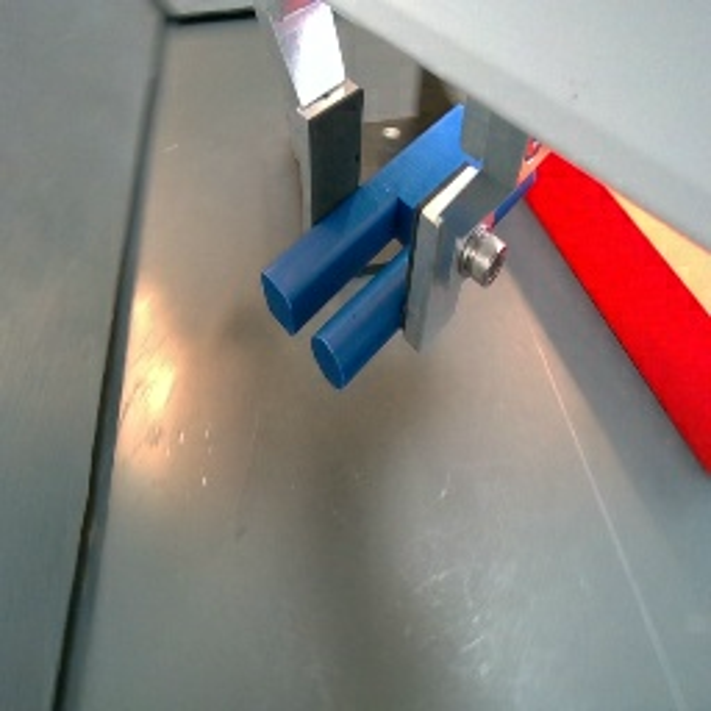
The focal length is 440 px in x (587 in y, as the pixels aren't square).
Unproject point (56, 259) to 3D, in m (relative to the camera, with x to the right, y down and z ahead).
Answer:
(-0.165, -0.042, 0.245)

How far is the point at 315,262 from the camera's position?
142mm

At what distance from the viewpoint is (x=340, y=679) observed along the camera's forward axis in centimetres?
18.1

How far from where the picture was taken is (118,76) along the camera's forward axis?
35.0cm

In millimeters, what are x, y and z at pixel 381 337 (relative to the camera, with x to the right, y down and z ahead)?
(11, -5, 140)

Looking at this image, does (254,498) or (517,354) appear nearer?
(254,498)

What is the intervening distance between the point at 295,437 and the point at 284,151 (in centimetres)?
19.3

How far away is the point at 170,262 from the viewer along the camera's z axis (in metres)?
0.290

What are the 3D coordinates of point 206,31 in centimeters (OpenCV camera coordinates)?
(-14.2, -24.7, 43.4)

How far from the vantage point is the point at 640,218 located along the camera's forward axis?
234 millimetres

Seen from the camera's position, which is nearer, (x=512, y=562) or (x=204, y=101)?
(x=512, y=562)

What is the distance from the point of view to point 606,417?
0.236 meters

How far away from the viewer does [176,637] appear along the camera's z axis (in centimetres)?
18.8

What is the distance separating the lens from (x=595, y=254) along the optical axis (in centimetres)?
26.3

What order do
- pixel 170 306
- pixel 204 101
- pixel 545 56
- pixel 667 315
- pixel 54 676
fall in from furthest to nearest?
pixel 204 101 → pixel 170 306 → pixel 667 315 → pixel 54 676 → pixel 545 56

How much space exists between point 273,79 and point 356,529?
32.0 cm

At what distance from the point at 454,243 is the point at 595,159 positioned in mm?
55

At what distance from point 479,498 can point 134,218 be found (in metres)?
0.270

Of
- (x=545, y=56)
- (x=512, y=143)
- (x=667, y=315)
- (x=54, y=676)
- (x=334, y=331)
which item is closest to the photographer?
(x=545, y=56)

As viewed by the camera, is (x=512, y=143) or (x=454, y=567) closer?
(x=512, y=143)

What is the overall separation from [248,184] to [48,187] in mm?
127

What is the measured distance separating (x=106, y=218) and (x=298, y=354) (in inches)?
5.82

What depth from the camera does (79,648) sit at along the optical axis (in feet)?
0.612
